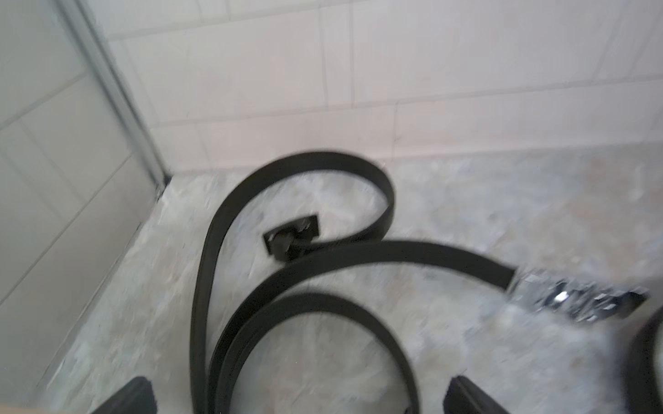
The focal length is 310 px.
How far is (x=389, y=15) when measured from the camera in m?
0.353

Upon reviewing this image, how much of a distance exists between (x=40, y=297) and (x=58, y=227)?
0.232ft

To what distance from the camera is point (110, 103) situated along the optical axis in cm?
38.7

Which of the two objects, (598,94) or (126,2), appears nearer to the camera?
(126,2)

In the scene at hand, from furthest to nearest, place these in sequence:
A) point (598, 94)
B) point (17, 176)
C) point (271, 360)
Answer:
point (598, 94), point (17, 176), point (271, 360)

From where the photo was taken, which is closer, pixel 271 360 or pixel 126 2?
pixel 271 360

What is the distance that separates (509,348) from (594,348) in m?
0.058

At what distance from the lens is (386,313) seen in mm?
276

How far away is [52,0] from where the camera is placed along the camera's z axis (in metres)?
0.316

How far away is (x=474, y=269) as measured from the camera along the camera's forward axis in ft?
0.907

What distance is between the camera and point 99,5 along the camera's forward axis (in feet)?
1.148

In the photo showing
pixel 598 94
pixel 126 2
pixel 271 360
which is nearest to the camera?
pixel 271 360

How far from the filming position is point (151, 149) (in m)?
0.453

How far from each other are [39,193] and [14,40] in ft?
0.475

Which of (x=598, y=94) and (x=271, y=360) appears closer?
(x=271, y=360)

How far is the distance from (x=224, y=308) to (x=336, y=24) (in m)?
0.319

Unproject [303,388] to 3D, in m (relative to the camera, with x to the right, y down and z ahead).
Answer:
(-0.023, 0.134, 0.238)

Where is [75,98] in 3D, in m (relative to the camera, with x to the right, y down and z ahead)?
(-0.307, -0.122, 0.342)

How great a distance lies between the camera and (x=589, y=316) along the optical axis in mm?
257

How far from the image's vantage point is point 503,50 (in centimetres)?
37.1

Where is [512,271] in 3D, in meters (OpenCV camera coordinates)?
(0.146, 0.050, 0.264)

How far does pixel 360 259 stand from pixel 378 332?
0.066 meters

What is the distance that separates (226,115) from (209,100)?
29mm
